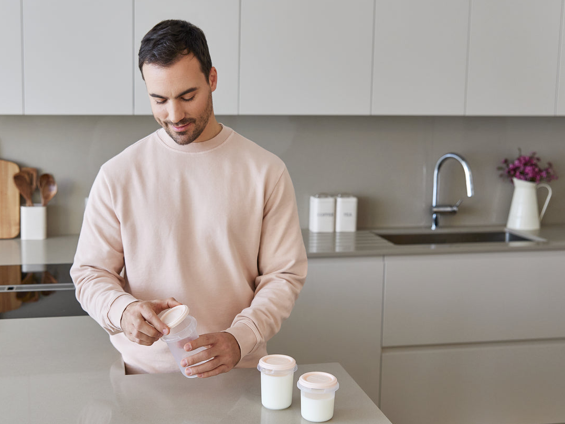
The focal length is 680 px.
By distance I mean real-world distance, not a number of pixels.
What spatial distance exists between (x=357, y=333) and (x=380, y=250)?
35 centimetres

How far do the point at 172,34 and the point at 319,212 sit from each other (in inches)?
70.4

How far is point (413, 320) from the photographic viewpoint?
111 inches

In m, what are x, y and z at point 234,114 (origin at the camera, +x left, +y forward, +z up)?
(0.20, 2.84, 0.41)

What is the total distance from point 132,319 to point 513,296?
2029 mm

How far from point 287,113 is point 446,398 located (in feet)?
4.50

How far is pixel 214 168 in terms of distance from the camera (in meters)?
1.58

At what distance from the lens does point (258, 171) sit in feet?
5.26

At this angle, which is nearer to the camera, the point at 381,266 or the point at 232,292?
the point at 232,292

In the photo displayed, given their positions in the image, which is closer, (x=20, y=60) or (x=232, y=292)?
(x=232, y=292)

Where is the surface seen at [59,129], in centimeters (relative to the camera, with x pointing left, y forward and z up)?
(101, 303, 37)

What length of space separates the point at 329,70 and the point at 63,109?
1099 millimetres

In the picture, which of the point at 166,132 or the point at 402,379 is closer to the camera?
the point at 166,132

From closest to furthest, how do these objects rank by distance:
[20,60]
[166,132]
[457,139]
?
[166,132], [20,60], [457,139]

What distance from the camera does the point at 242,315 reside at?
1.48m

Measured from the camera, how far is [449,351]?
2.87 metres

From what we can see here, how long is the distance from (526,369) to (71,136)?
7.38ft

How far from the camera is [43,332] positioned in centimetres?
177

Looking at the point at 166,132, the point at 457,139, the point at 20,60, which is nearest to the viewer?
the point at 166,132

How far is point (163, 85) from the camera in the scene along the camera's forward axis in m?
1.41

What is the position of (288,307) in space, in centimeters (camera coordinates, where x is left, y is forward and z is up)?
(-1, 155, -22)

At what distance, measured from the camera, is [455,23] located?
2891mm

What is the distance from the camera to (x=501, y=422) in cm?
297
